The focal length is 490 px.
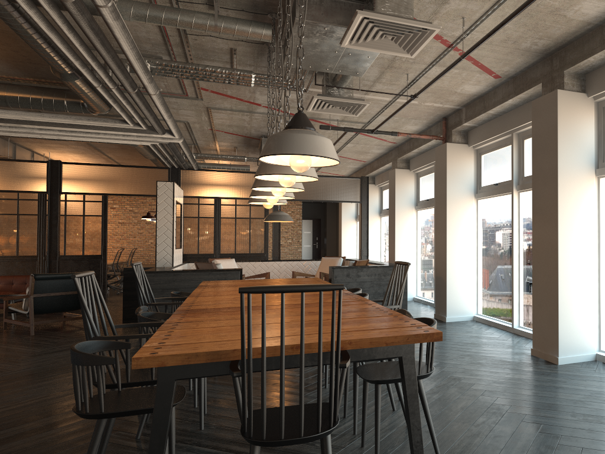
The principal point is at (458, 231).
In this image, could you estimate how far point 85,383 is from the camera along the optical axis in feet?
6.78

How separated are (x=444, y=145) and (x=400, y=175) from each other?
270 cm

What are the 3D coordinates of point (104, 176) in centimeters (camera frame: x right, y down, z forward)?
(-691, -108, 959)

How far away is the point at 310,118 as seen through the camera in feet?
24.8

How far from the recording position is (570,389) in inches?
155

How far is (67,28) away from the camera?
3537mm

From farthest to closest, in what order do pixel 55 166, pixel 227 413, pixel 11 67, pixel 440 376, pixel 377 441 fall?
1. pixel 55 166
2. pixel 11 67
3. pixel 440 376
4. pixel 227 413
5. pixel 377 441

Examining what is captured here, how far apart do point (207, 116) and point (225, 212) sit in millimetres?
4472

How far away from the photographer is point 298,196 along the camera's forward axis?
435 inches

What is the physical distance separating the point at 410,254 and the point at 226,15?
637 centimetres

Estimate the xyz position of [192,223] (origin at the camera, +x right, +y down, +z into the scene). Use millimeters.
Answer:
(-6007, -186, 11121)

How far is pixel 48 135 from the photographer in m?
7.06

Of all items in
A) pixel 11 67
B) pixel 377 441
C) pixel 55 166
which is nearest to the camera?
pixel 377 441

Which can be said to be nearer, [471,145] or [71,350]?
[71,350]

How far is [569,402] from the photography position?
143 inches

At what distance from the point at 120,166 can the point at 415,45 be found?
28.2 feet

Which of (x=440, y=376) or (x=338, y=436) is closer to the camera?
(x=338, y=436)

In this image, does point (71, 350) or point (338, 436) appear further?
point (338, 436)

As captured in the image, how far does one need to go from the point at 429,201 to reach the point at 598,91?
203 inches

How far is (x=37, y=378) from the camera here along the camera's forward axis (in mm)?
4299

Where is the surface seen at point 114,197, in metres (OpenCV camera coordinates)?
(-9.54, -0.97, 13.64)

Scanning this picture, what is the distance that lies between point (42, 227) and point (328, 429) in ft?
37.4

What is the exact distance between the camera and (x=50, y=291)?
21.6 ft
